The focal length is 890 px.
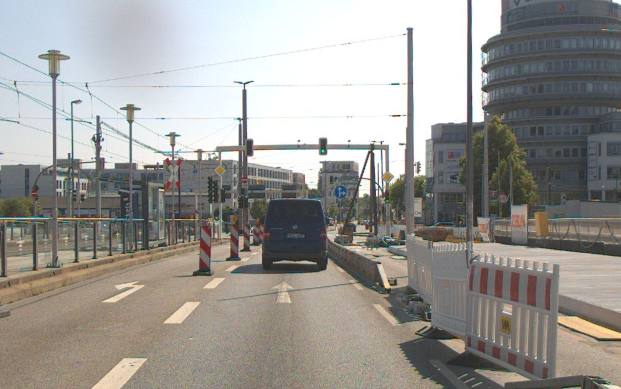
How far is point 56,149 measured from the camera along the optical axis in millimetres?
19421

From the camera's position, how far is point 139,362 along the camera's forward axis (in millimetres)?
8927

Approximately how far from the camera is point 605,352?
10.1 meters

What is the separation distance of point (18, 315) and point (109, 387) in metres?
5.90

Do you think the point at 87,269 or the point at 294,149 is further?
the point at 294,149

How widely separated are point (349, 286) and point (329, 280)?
1.70m

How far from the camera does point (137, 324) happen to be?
12.1m

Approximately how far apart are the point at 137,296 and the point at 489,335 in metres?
8.92

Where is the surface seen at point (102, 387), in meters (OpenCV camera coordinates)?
(-1.83, 1.62, 7.72)

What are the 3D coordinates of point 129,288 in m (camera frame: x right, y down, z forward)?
(-3.71, 1.82, 18.08)

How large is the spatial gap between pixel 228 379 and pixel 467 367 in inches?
96.5

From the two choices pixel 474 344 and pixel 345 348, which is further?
pixel 345 348

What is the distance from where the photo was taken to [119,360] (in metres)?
9.22

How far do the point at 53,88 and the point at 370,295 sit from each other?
8207 millimetres

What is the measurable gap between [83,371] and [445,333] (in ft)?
15.6

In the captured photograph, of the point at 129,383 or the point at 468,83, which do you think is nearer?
the point at 129,383

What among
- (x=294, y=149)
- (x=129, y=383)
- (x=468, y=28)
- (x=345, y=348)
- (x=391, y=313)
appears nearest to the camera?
(x=129, y=383)

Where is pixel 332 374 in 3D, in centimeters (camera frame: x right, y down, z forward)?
(20, 162, 837)

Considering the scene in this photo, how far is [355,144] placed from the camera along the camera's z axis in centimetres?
5652

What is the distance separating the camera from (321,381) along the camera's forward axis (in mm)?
8041

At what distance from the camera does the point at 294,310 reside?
14.1 metres

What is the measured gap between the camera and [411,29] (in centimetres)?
4146

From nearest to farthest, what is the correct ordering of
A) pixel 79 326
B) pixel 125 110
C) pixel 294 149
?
pixel 79 326, pixel 125 110, pixel 294 149
